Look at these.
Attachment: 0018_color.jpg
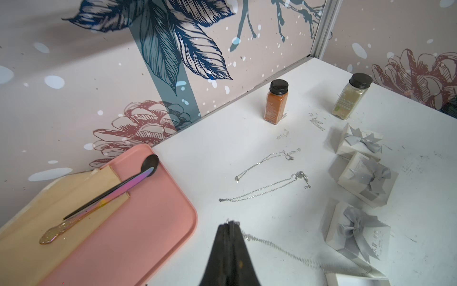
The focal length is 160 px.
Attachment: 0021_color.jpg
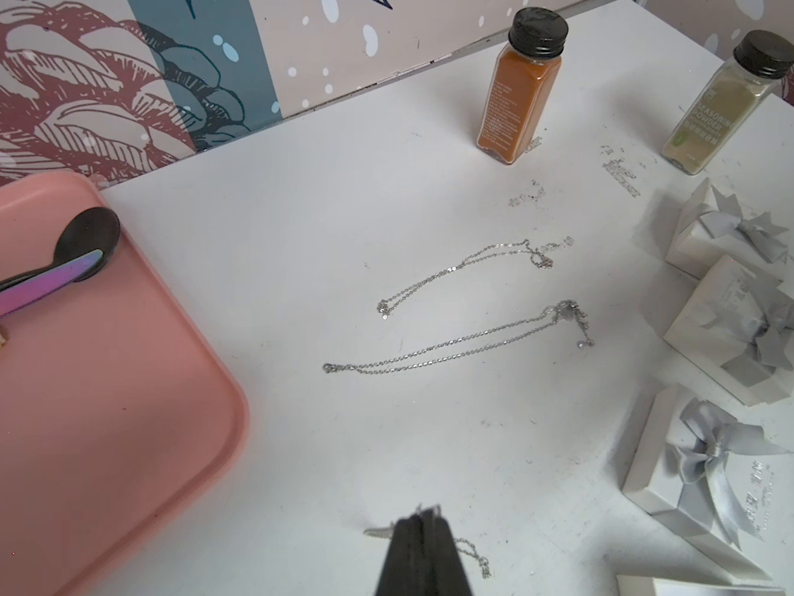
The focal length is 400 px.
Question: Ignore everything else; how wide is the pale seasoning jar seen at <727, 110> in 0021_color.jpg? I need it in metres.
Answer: From the image, the width of the pale seasoning jar seen at <727, 110> in 0021_color.jpg is estimated at 0.042 meters.

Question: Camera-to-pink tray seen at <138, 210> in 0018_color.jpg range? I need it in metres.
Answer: The pink tray seen at <138, 210> in 0018_color.jpg appears at a camera distance of 0.331 meters.

